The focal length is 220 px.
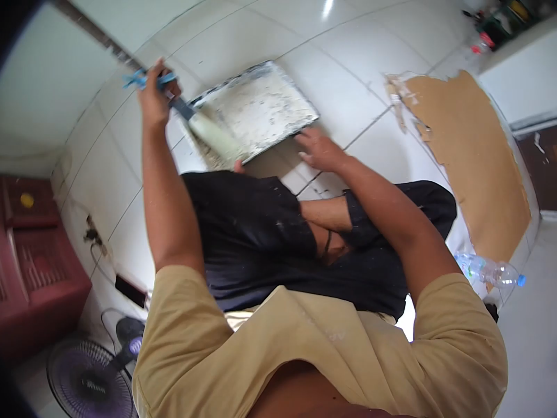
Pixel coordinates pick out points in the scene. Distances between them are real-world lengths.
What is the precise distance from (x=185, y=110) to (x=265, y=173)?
0.28m

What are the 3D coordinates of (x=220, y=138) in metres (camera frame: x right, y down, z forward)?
(-0.163, -0.194, 0.557)

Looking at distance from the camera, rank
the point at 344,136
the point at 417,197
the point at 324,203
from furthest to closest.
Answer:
the point at 344,136
the point at 324,203
the point at 417,197

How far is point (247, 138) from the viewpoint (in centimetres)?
59.9

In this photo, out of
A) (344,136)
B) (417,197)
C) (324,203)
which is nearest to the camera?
(417,197)

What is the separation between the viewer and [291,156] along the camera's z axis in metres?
0.61

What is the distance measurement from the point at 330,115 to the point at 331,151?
20.6 cm

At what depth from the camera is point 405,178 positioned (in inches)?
23.41

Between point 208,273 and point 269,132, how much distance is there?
0.41 meters

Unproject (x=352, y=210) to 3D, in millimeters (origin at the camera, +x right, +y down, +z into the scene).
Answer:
(174, 2, 482)

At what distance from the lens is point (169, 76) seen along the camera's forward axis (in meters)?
0.28

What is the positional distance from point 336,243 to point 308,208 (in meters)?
0.11

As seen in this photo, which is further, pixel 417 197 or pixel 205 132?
pixel 205 132

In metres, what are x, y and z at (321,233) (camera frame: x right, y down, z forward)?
(0.105, 0.061, 0.519)

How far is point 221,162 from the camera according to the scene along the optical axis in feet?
2.02

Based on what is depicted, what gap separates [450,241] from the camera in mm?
600

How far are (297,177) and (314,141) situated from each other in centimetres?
13.1

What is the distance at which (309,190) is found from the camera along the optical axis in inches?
24.04

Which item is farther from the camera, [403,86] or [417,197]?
[403,86]

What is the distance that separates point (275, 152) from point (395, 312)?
53.6cm

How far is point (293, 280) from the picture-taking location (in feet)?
1.51

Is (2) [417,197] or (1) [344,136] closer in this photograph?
(2) [417,197]

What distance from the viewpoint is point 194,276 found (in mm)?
316
